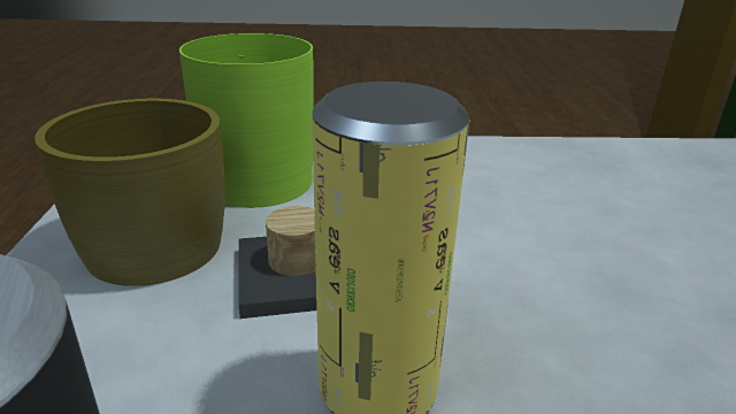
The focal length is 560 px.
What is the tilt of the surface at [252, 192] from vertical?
3 degrees

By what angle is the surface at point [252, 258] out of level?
0 degrees

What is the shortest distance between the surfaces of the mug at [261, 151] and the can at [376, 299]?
15.2 cm

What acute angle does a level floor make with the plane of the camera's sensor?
61 degrees

